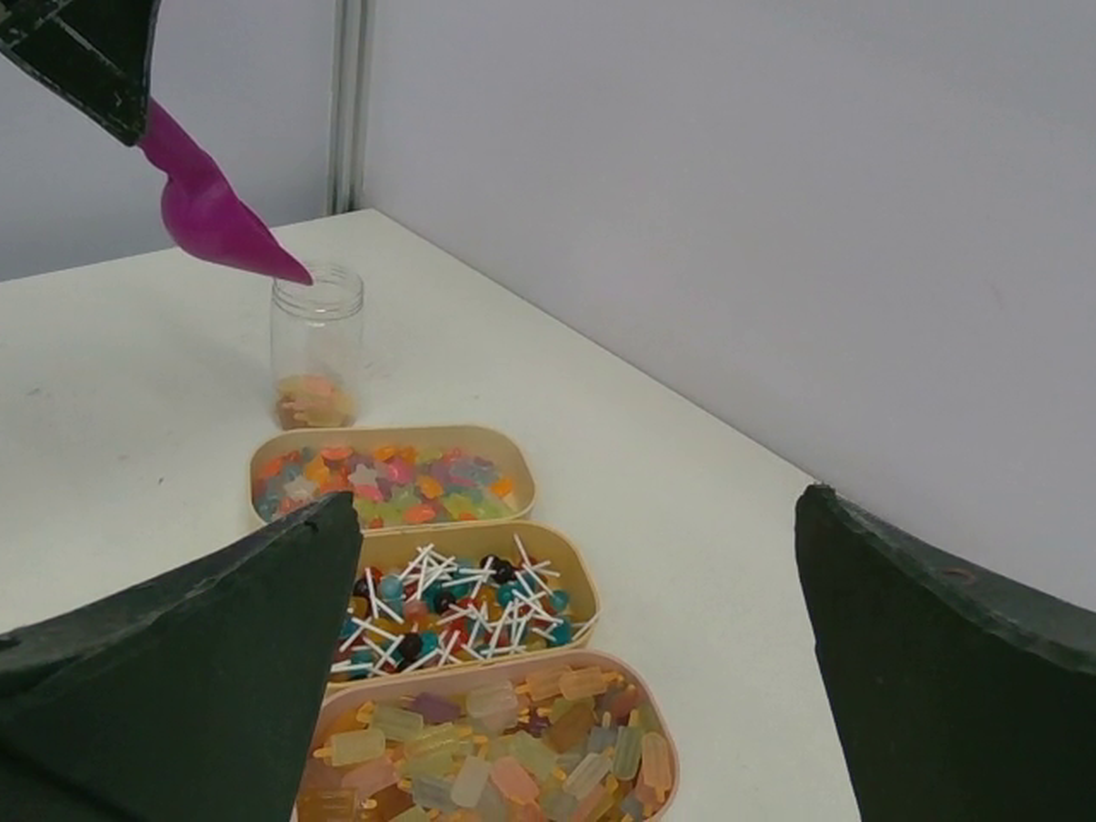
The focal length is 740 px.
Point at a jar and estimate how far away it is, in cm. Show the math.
Position in the image: (315, 309)
Endpoints: (272, 344), (362, 346)
Size in the image = √((362 - 272)² + (346 - 344)²) = 90 px
True size ≈ 6.2 cm
Distance = focal length · true size / size in the image = 740 · 6.2 / 90 = 51.0 cm
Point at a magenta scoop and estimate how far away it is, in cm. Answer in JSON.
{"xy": [220, 232], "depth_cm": 40.9}
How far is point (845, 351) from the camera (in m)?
0.636
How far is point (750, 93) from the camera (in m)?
0.606
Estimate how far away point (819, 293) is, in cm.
63.2
